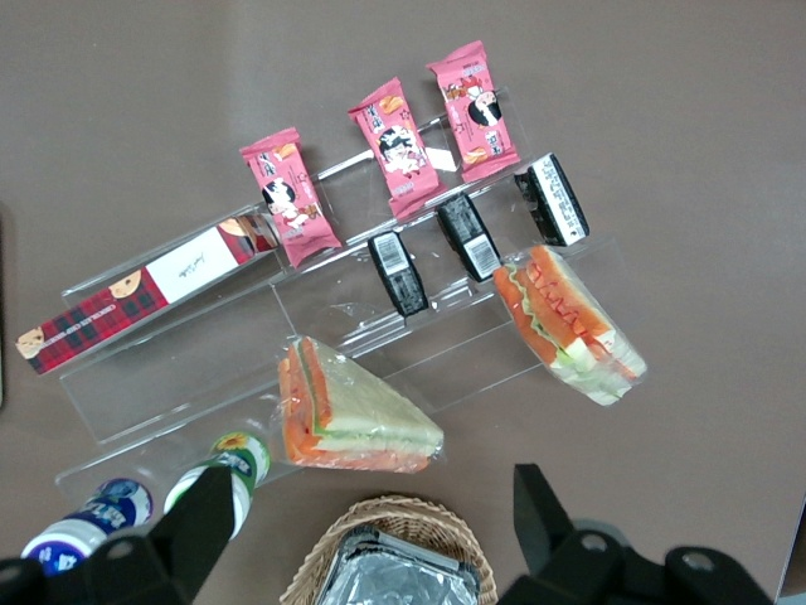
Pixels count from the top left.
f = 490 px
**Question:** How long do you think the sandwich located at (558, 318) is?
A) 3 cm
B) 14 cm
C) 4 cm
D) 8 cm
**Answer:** B

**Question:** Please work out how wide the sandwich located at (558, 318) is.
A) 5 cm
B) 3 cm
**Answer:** A

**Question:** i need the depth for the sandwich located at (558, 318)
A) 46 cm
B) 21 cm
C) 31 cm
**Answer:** C

